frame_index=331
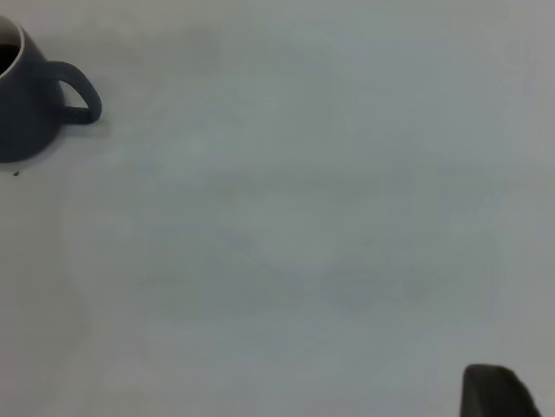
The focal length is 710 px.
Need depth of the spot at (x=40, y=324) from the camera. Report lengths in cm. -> 49.7 cm
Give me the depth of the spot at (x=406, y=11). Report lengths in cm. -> 64.3 cm
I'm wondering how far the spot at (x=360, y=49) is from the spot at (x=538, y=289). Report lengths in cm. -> 25.5 cm
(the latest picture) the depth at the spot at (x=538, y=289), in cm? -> 50.2 cm
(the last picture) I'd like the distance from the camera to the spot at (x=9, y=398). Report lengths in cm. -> 47.1 cm
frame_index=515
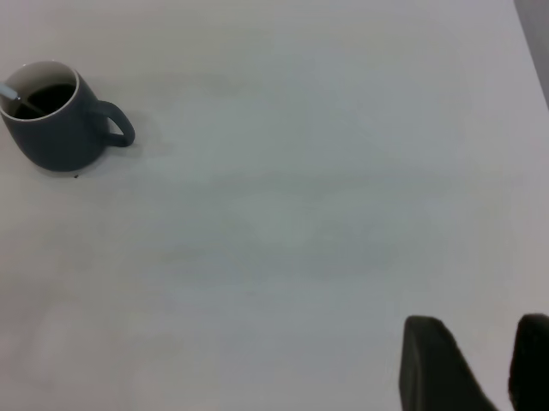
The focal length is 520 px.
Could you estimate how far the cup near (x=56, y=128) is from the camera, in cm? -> 51.2 cm
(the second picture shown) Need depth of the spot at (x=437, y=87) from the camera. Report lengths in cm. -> 61.5 cm
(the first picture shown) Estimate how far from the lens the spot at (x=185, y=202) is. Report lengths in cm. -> 54.5 cm
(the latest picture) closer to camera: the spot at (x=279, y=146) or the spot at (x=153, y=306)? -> the spot at (x=153, y=306)
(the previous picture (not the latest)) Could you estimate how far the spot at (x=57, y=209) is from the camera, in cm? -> 54.5 cm
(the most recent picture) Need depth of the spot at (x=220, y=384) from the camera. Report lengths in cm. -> 45.0 cm
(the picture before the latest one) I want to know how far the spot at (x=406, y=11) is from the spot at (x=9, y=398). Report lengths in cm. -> 45.5 cm
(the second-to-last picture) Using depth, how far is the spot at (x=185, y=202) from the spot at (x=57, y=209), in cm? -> 9.7 cm
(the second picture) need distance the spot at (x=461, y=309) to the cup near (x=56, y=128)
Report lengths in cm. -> 42.0 cm
